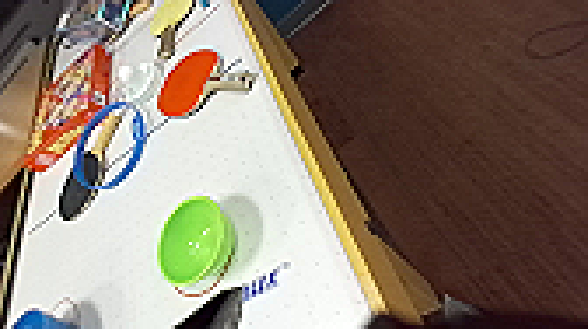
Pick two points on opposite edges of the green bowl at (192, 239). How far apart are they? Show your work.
Physical size ≈ 8.7 cm
Opposite edges: (179, 213), (208, 272)
Apparent size = √((208 - 179)² + (272 - 213)²) = 66 px
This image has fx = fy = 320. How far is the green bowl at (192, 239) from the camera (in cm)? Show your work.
Depth = focal length · physical size / apparent size = 320 · 8.7 / 66 = 42.2 cm
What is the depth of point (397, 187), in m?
1.10
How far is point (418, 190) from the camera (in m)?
1.06
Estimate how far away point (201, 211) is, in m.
0.42
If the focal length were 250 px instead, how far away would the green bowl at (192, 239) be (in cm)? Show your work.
Depth = focal length · physical size / apparent size = 250 · 8.7 / 66 = 33.0 cm
